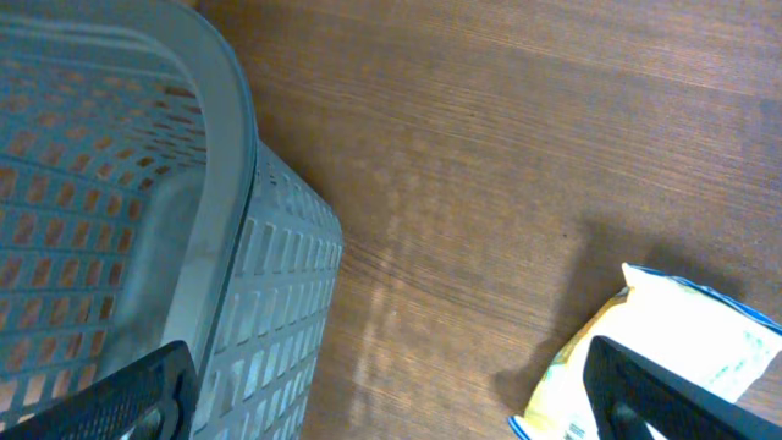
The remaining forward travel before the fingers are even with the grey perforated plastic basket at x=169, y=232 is 32 centimeters.
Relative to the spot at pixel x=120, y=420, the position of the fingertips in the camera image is higher.
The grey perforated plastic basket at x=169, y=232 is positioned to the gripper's left.
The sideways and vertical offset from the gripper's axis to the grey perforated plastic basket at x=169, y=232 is 25 centimeters left and 13 centimeters down.
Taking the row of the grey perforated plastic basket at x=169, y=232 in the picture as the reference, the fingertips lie below it.
